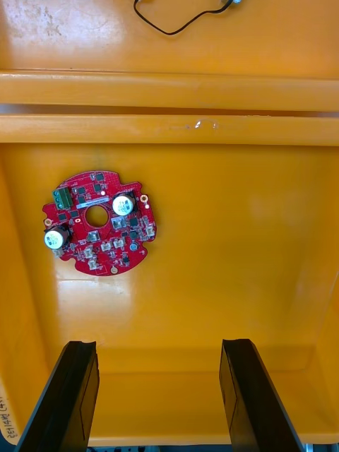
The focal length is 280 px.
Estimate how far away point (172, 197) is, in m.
0.234
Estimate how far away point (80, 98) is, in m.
0.142
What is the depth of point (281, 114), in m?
0.147
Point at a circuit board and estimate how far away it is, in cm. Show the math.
Position in the image: (98, 223)
Edges: (45, 227), (154, 219)
Apparent span = √((154 − 45)² + (227 − 219)²) = 109 px
Actual span ≈ 9.2 cm
Distance from the camera = focal length × actual span ÷ apparent span = 280 × 9.2 ÷ 109 = 23.6 cm
